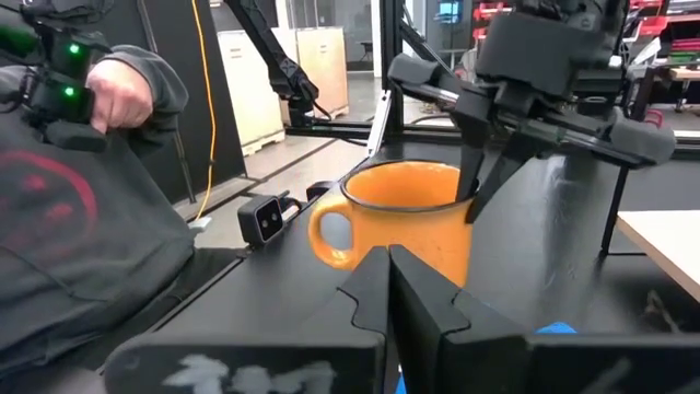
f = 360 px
At what distance from the camera does the spot at pixel column 290, row 308 appear? Give it in centimetres.
I'd estimate 31.7 cm.
In terms of distance from the camera, does the spot at pixel column 295, row 72 exceed the spot at pixel column 506, row 82? Answer yes or no.
yes
What depth does the camera see the spot at pixel column 527, row 270 at? Give it in centimetres.
The camera is 33.7 cm from the spot at pixel column 527, row 270.
how about the spot at pixel column 392, row 230, is it farther than 50 cm from the camera
Answer yes or no.
no
In three-dimensional space, how far apart are the spot at pixel column 7, row 240 and the spot at pixel column 607, row 174? Give it in centimetres.
I get 83.3 cm.
Using depth, how far is the spot at pixel column 290, row 308 from the spot at pixel column 506, row 82? Give it in centimetres.
Looks like 24.8 cm.
Looking at this photo, what's the depth of the spot at pixel column 7, row 240? Give it in centimetres.
46.1 cm.
